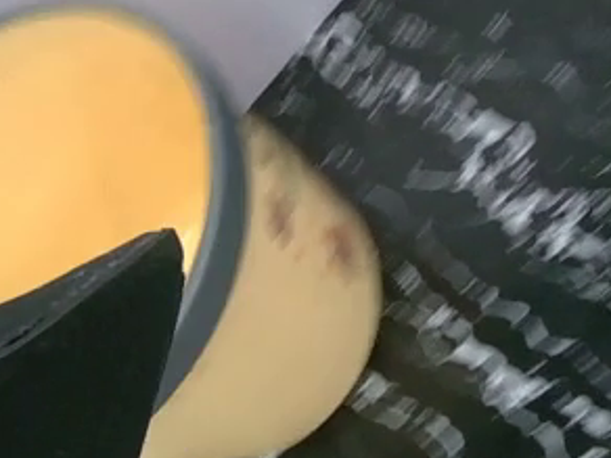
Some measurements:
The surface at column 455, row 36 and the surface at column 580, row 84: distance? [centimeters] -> Around 10.8 cm.
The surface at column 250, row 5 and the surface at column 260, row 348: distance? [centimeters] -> Around 29.3 cm.
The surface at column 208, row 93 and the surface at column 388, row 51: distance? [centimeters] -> Around 29.1 cm.
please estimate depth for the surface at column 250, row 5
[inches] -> Somewhere near 24.0 in.
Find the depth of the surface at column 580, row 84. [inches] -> Roughly 21.9 in from the viewpoint.
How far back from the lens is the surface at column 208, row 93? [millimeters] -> It's 377 mm away.
